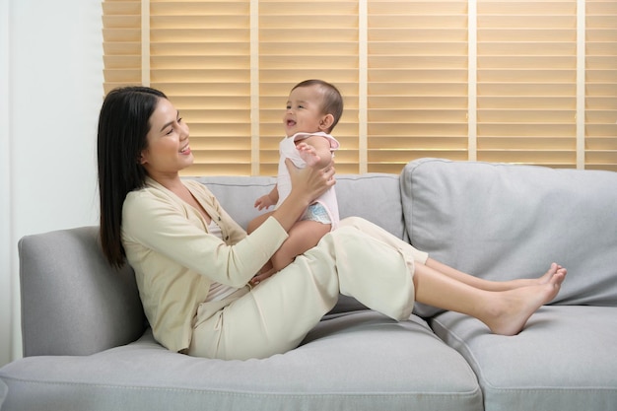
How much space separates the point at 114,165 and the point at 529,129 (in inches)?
72.7

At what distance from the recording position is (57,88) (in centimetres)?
277

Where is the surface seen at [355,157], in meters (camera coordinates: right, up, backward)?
(0.21, 0.22, -2.74)

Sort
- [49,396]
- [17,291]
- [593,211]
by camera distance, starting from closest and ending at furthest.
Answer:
[49,396] → [593,211] → [17,291]

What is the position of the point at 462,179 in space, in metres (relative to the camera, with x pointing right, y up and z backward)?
(0.55, 0.09, -2.17)

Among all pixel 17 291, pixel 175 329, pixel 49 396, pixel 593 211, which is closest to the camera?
pixel 49 396

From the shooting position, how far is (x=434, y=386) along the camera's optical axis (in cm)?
132

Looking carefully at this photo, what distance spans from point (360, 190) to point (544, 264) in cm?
68

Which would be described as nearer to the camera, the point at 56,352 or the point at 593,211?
the point at 56,352

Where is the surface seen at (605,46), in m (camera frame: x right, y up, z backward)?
(1.32, 0.71, -2.70)

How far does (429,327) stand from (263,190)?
75cm

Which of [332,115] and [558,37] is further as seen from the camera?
[558,37]

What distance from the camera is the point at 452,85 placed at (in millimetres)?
2721

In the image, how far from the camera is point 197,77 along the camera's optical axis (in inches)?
108

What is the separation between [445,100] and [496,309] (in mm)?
1373

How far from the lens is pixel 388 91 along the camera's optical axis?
2732 millimetres

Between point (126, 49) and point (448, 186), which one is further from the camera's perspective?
point (126, 49)

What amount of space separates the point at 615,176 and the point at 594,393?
3.69 feet

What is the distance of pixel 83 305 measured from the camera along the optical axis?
5.00ft

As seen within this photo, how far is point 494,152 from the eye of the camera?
2.72 metres

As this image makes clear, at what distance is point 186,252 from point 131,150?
0.36 meters

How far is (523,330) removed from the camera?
1.60m

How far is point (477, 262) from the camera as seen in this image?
82.4 inches
